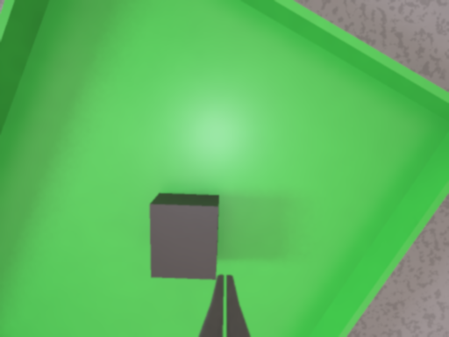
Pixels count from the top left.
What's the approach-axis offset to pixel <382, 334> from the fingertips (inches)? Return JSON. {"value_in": 3.0}
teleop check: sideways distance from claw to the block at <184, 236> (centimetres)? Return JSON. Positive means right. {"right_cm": -2.2}
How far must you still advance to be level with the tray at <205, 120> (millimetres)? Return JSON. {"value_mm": 70}
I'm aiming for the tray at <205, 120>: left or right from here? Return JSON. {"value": "left"}
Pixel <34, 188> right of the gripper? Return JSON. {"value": false}
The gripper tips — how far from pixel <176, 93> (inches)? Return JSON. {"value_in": 4.1}
